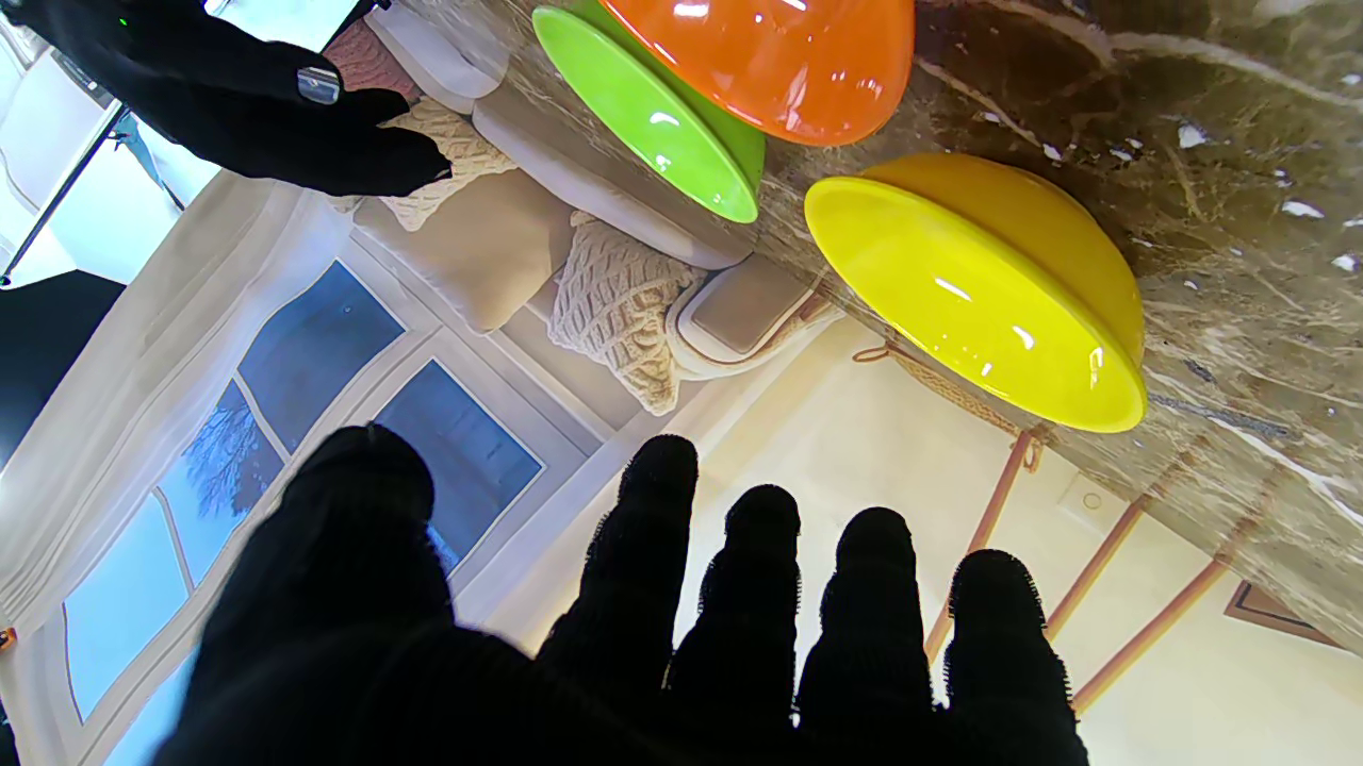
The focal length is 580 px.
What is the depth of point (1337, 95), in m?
0.116
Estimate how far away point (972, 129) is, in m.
0.209
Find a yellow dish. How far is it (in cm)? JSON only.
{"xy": [1034, 278], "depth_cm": 15.9}
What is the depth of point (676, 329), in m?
0.621
